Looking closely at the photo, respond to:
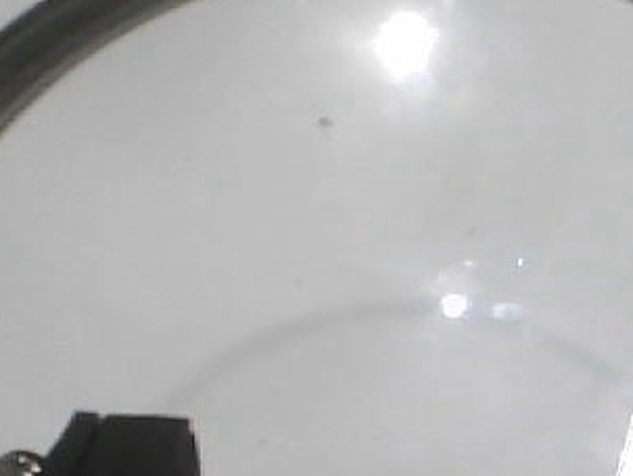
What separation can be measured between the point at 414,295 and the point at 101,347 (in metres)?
0.084

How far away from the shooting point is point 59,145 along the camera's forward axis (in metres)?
0.273

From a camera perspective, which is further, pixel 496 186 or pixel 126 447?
pixel 496 186

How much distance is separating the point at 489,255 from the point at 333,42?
0.225 ft

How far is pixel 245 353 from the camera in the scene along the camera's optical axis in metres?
0.278

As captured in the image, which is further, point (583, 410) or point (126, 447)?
point (583, 410)

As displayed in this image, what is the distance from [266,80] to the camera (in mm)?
267

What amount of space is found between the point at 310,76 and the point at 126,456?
176 millimetres

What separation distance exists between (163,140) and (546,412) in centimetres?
12.5

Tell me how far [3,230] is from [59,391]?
4.5 centimetres

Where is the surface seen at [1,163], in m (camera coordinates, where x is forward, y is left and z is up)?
(0.275, 0.080, 0.019)

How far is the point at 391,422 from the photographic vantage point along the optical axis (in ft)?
0.910

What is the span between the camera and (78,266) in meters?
0.277

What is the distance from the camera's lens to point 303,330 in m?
0.276

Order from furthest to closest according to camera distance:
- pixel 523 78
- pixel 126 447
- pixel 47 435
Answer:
pixel 47 435 → pixel 523 78 → pixel 126 447

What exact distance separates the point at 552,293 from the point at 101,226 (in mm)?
120

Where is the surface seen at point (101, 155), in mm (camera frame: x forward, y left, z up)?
(273, 55, 21)

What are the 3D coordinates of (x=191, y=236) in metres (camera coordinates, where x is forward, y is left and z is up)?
(0.274, 0.033, 0.000)

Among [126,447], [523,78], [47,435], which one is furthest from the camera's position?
[47,435]

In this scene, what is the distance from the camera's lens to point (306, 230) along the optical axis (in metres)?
0.272

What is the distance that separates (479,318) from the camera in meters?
0.271

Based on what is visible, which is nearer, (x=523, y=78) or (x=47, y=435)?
(x=523, y=78)

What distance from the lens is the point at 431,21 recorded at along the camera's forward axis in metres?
0.261
